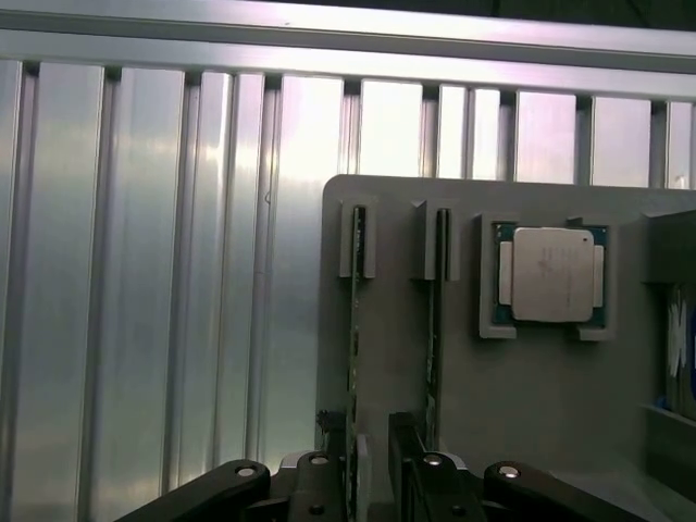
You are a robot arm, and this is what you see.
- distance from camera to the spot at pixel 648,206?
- Approx. 21.2 centimeters
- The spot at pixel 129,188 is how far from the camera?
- Approx. 21.0 centimeters
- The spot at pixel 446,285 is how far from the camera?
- Approx. 20.5 centimeters
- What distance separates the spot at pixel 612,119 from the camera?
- Approx. 21.9 centimeters
